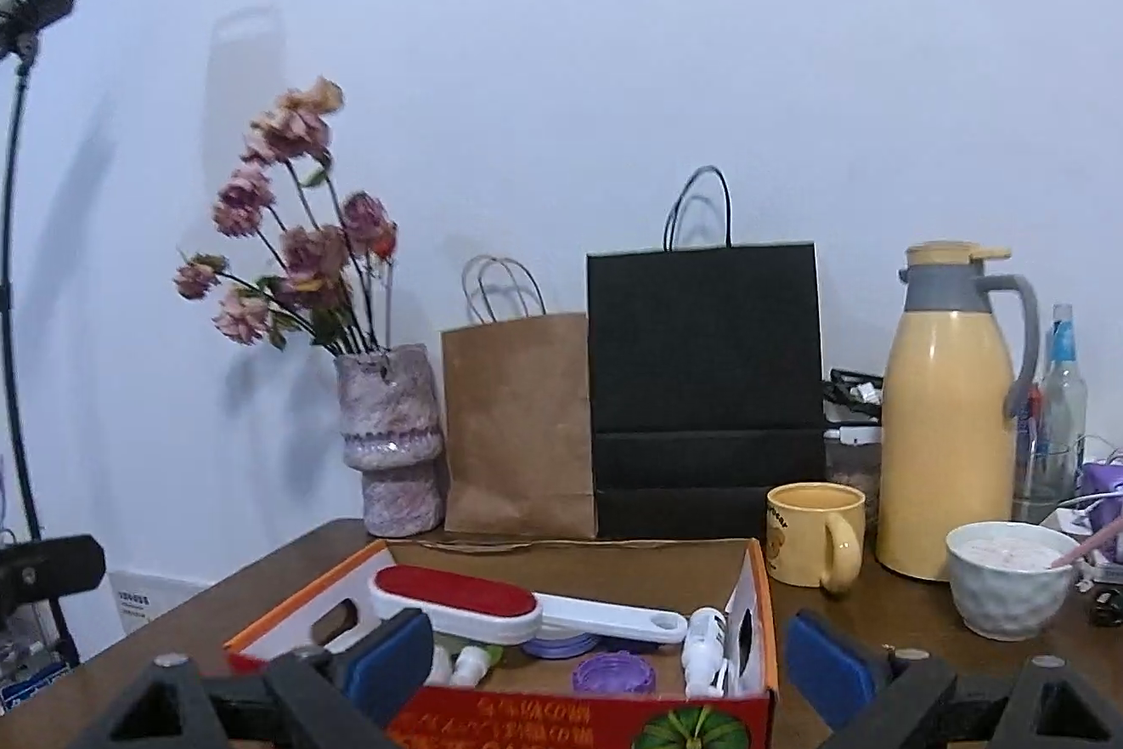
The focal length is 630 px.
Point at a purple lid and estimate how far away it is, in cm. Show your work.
Position in the image: (614, 673)
Opposite edges: (572, 672), (656, 672)
Size in the image = 656 − 572 = 84 px
Physical size ≈ 5.5 cm
Depth = focal length × physical size / size in the image = 630 × 5.5 / 84 = 41.2 cm
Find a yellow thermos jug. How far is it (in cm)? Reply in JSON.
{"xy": [945, 417], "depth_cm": 50.4}
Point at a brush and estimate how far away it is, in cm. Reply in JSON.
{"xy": [457, 599], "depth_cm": 43.1}
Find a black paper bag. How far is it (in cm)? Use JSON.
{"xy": [703, 391], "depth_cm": 67.0}
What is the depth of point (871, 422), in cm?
64.8
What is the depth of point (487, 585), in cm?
45.6
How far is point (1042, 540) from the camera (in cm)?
44.8
